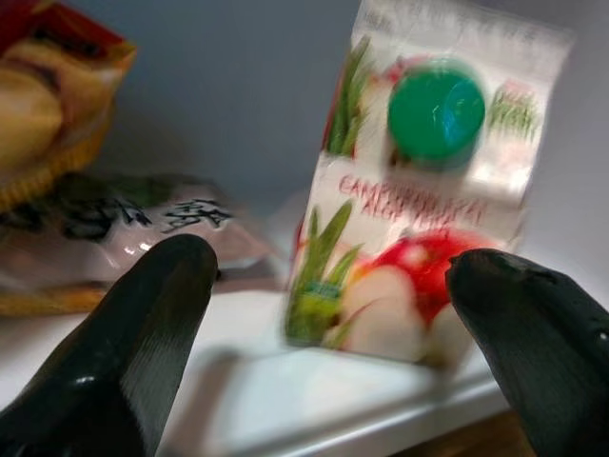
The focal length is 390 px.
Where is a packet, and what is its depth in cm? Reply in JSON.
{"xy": [434, 130], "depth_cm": 13.1}
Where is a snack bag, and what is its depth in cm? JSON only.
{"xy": [64, 64], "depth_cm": 12.3}
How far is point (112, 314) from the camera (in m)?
0.064
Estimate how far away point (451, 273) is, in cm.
10.1
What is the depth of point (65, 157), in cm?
13.6
